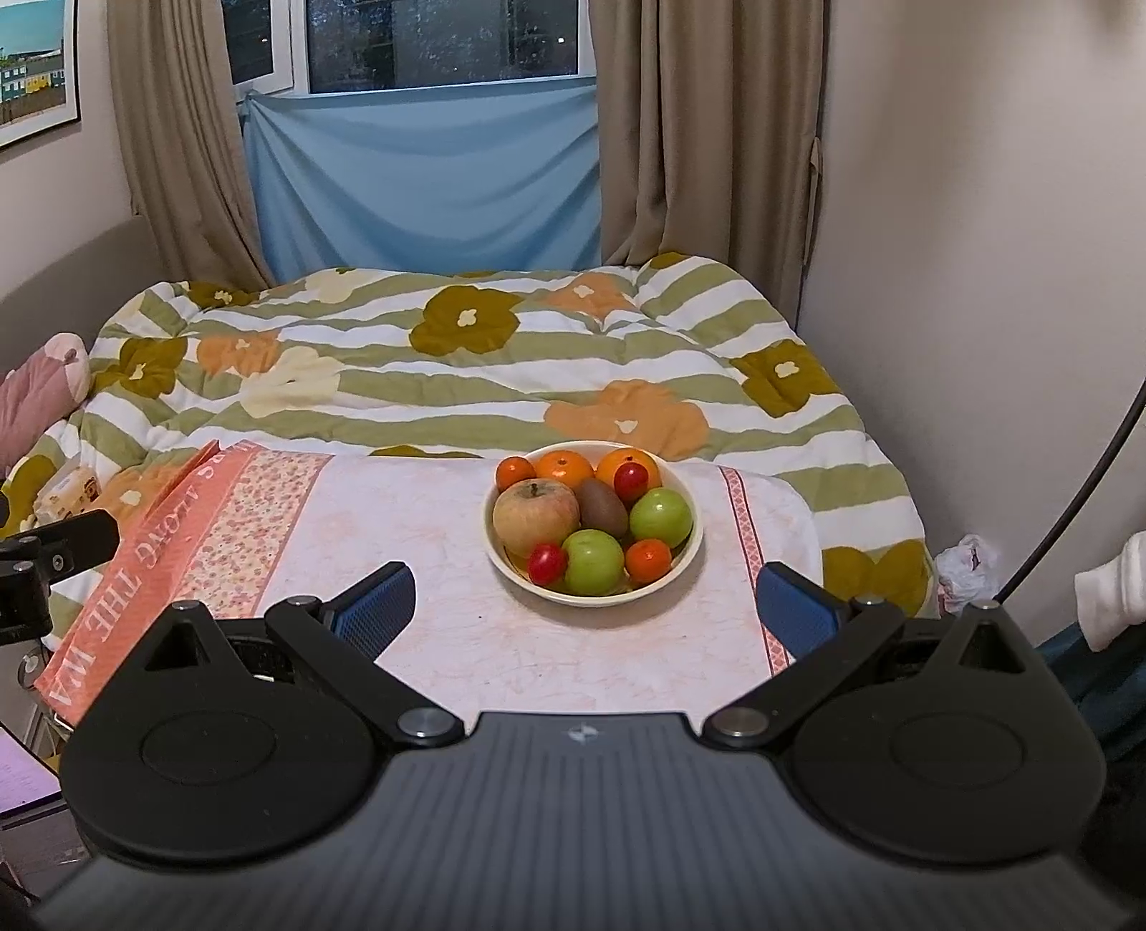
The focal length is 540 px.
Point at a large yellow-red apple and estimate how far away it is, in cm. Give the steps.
Position in the image: (536, 515)
Edges: (499, 542), (569, 488)
Span in the image = √((569 − 499)² + (542 − 488)²) = 88 px
Physical span ≈ 7.4 cm
Distance = focal length × physical span / span in the image = 540 × 7.4 / 88 = 45.4 cm
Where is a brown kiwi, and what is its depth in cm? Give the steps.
Position in the image: (602, 507)
Edges: (581, 514), (623, 504)
Span in the image = √((623 − 581)² + (514 − 504)²) = 43 px
Physical span ≈ 3.7 cm
Distance = focal length × physical span / span in the image = 540 × 3.7 / 43 = 46.5 cm
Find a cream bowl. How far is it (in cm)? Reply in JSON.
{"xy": [683, 555], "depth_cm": 44.6}
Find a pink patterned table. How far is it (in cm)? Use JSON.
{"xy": [445, 631], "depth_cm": 41.1}
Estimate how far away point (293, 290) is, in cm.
139.5
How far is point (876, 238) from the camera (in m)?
1.077
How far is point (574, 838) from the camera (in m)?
0.040
